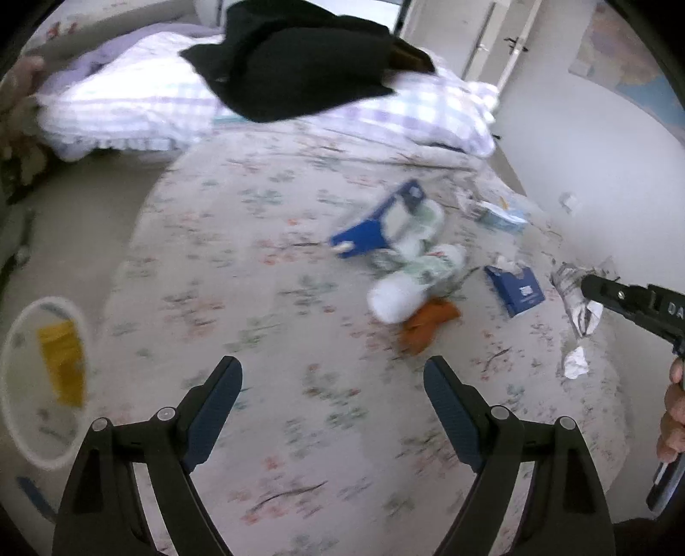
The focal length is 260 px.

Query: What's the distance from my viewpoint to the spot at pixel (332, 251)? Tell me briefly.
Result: Depth: 9.3 inches.
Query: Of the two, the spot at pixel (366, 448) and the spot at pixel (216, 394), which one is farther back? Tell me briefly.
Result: The more distant is the spot at pixel (366, 448).
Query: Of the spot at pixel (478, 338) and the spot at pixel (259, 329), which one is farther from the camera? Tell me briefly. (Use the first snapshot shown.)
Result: The spot at pixel (478, 338) is the farther one.
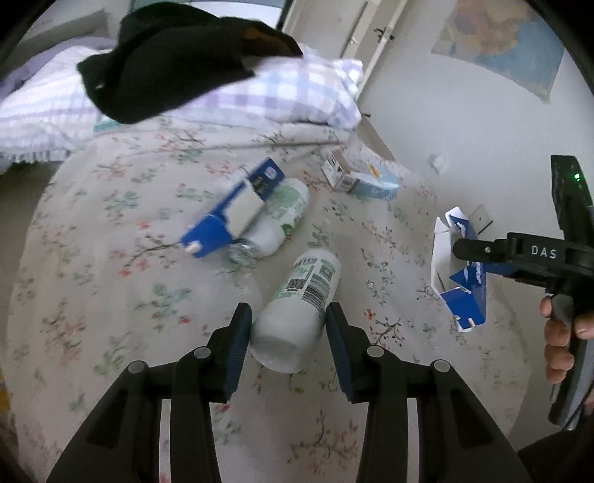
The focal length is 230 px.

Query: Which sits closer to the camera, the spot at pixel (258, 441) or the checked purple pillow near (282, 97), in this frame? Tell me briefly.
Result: Closer: the spot at pixel (258, 441)
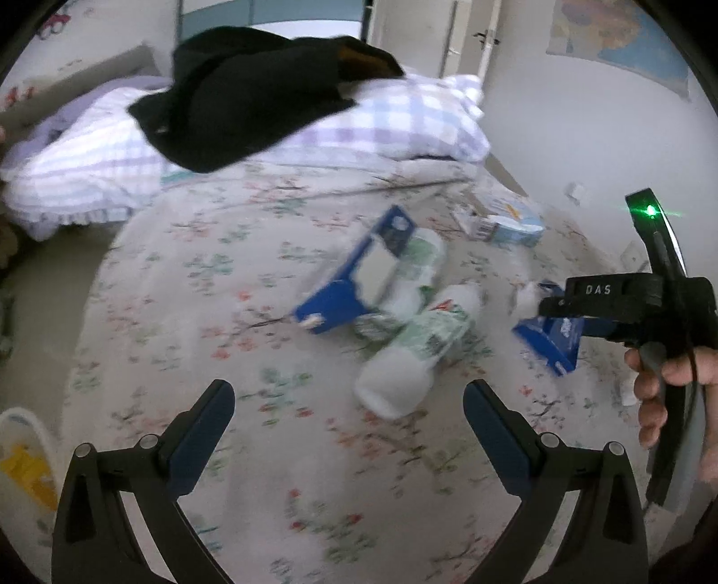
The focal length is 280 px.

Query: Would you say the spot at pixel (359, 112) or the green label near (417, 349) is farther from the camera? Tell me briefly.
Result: That's the spot at pixel (359, 112).
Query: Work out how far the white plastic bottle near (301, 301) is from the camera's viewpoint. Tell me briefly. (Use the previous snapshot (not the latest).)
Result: About 4.4 inches from the camera.
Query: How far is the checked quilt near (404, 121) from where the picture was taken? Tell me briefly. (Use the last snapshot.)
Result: It's roughly 9.3 inches from the lens.
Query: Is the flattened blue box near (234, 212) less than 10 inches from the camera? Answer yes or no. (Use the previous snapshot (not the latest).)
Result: Yes
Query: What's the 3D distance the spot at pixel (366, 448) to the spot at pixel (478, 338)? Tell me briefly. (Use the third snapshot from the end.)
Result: That's roughly 5.7 inches.
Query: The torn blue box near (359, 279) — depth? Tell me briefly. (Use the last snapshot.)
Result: Roughly 5.5 inches.
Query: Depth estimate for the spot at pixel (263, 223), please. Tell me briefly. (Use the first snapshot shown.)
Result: 9.5 inches or so.
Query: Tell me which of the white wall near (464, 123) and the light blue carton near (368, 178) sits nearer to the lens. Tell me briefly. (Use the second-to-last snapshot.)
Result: the light blue carton
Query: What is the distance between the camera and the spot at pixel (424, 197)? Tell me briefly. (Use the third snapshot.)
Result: It's roughly 11.5 inches from the lens.
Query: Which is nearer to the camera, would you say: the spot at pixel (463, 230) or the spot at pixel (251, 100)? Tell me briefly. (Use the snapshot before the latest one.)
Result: The spot at pixel (463, 230), I think.
